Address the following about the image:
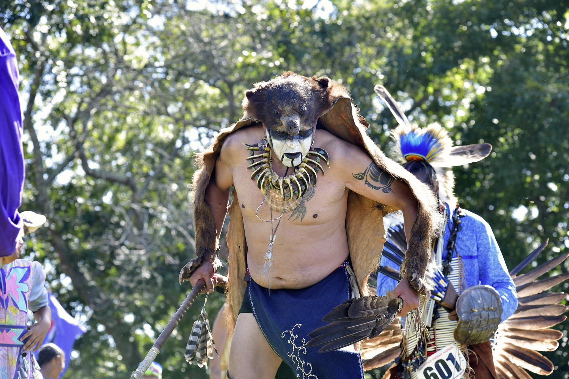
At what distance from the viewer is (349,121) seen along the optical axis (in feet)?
20.2

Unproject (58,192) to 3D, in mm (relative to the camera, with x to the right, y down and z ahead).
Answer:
(-4641, 66, 25141)

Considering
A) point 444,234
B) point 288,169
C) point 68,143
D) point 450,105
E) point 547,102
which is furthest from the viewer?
point 68,143

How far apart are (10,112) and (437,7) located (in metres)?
17.2

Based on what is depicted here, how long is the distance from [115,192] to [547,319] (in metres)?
19.4

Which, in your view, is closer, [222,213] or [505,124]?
[222,213]

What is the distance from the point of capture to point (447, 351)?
23.8 ft

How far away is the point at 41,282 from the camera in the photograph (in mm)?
8000

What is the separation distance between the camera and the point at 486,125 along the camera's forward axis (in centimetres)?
1930

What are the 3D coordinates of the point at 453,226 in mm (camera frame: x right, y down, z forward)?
(1072, 234, 7762)

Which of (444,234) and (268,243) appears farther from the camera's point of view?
(444,234)

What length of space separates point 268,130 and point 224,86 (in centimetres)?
1749

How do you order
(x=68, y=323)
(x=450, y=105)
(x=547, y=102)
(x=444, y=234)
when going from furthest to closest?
(x=450, y=105)
(x=547, y=102)
(x=68, y=323)
(x=444, y=234)

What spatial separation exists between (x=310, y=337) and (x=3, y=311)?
97.0 inches

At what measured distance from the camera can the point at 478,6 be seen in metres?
19.6

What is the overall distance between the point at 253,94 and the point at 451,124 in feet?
53.8

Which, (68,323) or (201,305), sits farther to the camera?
(201,305)

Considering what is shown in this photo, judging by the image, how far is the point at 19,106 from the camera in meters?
4.07

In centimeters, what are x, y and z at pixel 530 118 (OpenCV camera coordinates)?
(361, -104, 1798)

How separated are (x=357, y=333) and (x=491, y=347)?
7.41ft

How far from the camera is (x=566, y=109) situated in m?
17.3

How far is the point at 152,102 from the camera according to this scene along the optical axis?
78.1ft

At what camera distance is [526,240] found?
65.9 feet
